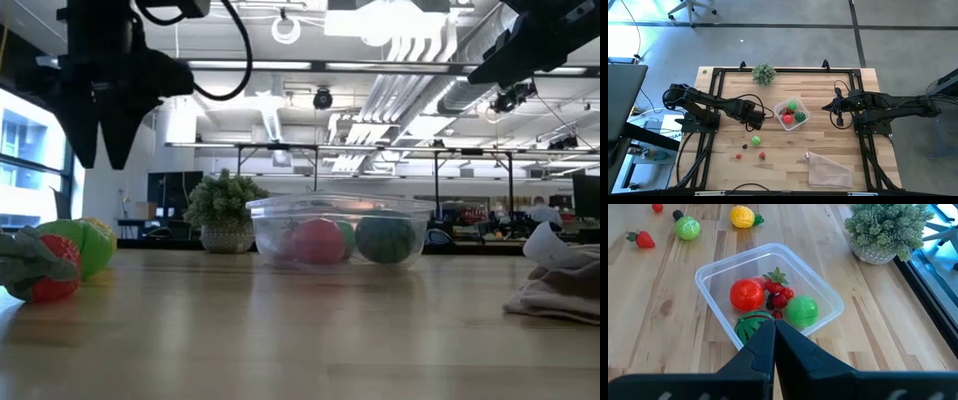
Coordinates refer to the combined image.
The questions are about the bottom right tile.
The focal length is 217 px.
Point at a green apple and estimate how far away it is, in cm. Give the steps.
Pixel: (803, 310)
Opposite edges: (787, 319), (816, 304)
Size in pixels = sqrt((816 - 787)^2 + (319 - 304)^2) = 33 px
True size: about 5.3 cm
Distance from the camera = focal length * true size / size in pixels = 217 * 5.3 / 33 = 34.9 cm
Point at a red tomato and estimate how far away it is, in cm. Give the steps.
Pixel: (746, 295)
Opposite edges: (729, 295), (763, 295)
Size in pixels = 763 - 729 = 34 px
True size: about 5.5 cm
Distance from the camera = focal length * true size / size in pixels = 217 * 5.5 / 34 = 35.1 cm
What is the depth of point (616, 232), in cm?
49.3
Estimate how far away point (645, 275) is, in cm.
41.6
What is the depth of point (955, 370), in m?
0.352
